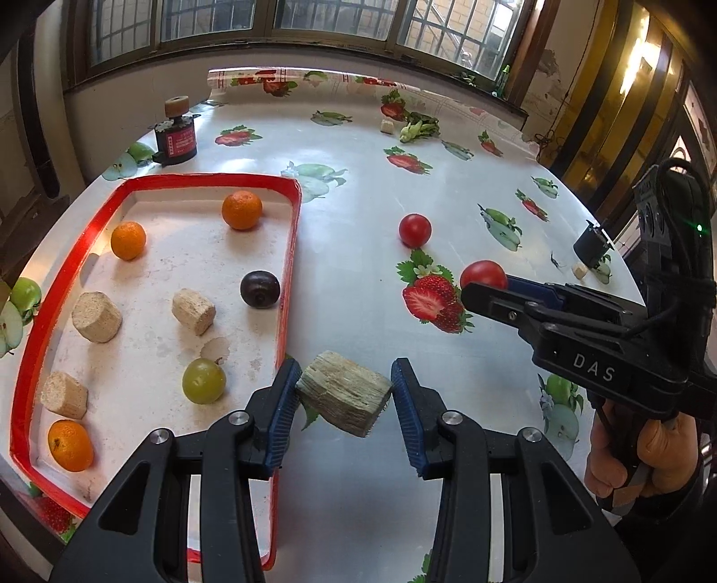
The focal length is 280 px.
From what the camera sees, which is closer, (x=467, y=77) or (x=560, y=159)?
(x=467, y=77)

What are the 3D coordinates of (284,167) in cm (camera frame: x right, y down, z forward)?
(-7.5, -15.9, 31.6)

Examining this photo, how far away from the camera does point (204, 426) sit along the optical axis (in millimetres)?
136

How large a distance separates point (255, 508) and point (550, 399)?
0.827 ft

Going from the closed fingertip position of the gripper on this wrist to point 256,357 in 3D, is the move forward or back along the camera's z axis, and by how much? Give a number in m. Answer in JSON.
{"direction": "forward", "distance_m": 0.040}

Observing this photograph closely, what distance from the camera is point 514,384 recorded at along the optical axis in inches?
7.58

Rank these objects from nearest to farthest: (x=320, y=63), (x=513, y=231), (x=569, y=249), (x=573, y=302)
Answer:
(x=573, y=302) → (x=513, y=231) → (x=569, y=249) → (x=320, y=63)

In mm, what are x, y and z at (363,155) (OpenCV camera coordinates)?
(28, -204, 370)

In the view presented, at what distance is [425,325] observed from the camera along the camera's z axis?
212 millimetres

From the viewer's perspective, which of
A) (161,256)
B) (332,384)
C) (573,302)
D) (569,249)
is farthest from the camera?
(569,249)

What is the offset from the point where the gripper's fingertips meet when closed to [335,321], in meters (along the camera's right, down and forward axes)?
(-0.006, -0.015, 0.069)

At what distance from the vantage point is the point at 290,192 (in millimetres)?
250

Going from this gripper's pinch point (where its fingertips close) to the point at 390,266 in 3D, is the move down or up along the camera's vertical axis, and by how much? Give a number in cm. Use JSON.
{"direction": "up", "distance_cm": 6.0}

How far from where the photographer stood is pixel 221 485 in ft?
0.16

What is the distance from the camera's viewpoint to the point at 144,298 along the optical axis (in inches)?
6.88

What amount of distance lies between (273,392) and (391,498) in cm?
11.2

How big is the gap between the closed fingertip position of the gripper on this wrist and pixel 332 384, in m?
0.03

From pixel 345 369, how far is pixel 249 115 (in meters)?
0.51

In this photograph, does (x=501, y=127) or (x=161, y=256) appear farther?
(x=501, y=127)

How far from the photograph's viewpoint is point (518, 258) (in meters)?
0.30

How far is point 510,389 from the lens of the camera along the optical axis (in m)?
0.19

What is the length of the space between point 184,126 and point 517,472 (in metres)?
0.42

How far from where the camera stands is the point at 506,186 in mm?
435

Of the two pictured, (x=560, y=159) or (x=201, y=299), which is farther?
(x=560, y=159)

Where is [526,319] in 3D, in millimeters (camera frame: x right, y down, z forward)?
(93, 13, 118)

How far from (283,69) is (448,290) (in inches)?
20.07

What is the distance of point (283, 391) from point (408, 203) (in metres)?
0.28
